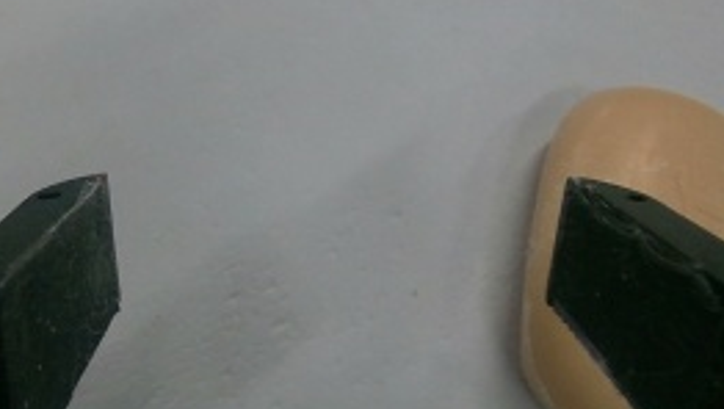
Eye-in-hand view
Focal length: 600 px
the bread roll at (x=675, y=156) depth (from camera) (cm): 15.0
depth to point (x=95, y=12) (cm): 15.9
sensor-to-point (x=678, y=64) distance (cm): 19.8
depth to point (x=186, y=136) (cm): 15.1
